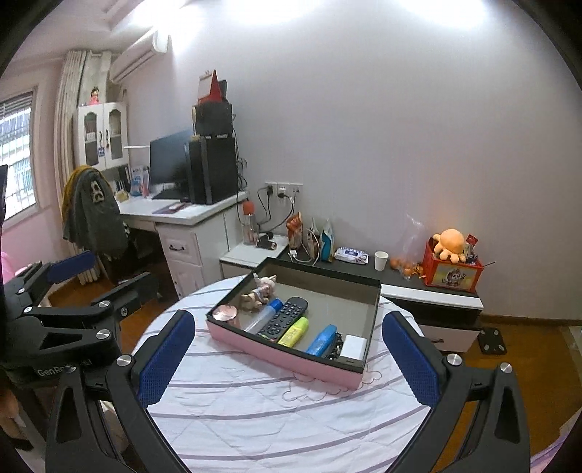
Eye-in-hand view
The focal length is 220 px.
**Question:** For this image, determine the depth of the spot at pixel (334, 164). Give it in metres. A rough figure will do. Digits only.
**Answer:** 1.14

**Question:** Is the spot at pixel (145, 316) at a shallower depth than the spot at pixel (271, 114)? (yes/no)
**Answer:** No

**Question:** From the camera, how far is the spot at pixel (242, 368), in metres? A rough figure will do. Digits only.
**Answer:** 0.33

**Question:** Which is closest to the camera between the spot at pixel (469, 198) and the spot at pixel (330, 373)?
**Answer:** spot at pixel (330, 373)

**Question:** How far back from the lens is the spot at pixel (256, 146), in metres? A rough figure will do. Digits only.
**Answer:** 1.27

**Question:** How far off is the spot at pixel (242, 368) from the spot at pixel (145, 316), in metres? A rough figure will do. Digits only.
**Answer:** 1.43

